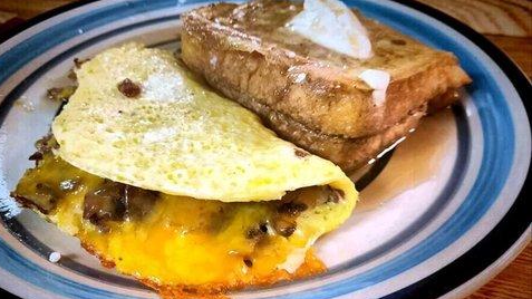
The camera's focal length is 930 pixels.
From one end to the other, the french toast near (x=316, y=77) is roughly 133 mm.
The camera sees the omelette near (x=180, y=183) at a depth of 394 mm.
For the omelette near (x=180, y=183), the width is 88 mm.
